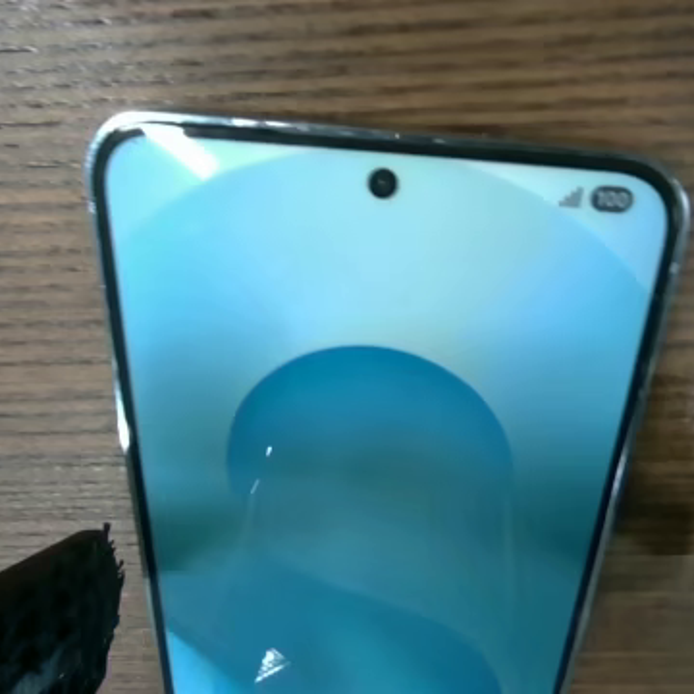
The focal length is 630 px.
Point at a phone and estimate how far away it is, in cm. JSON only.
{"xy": [388, 292], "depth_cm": 7.9}
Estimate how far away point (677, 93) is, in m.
0.08
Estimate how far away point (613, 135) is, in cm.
7.8
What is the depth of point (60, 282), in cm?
8.8
